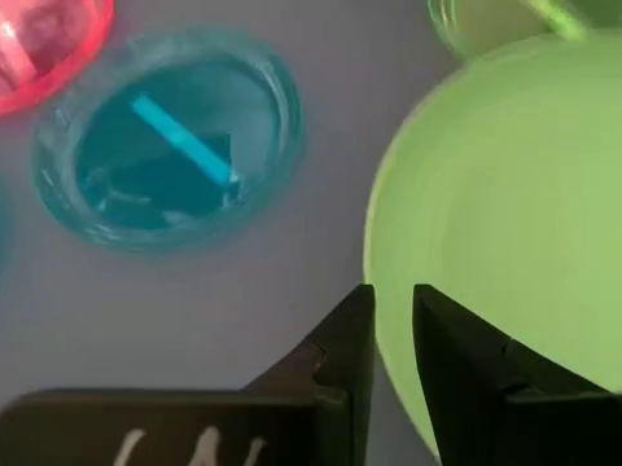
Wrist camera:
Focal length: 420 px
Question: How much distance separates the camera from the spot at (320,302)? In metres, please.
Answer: 0.206 metres

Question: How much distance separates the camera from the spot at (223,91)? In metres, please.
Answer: 0.268 metres

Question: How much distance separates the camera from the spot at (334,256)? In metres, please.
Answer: 0.215 metres

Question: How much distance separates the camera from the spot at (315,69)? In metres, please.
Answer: 0.268 metres

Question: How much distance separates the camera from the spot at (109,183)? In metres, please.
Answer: 0.254 metres

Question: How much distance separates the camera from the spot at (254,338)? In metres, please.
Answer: 0.204 metres

